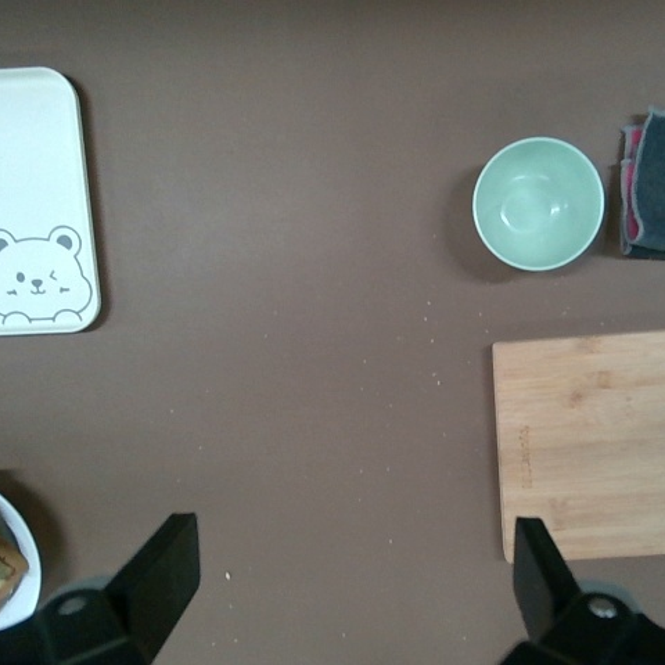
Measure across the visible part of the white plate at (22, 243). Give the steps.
Actual span ≈ 27.3 cm
Opposite edges: (24, 68), (24, 334)
Span in the image = 334 − 68 = 266 px
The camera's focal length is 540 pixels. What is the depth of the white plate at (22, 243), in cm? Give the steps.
Depth = focal length × actual span / span in the image = 540 × 27.3 / 266 = 55.4 cm
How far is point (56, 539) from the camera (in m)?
0.604
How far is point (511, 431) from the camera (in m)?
0.557
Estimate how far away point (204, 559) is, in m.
0.599
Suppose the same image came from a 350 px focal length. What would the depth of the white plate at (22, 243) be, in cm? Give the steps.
Depth = focal length × actual span / span in the image = 350 × 27.3 / 266 = 35.9 cm
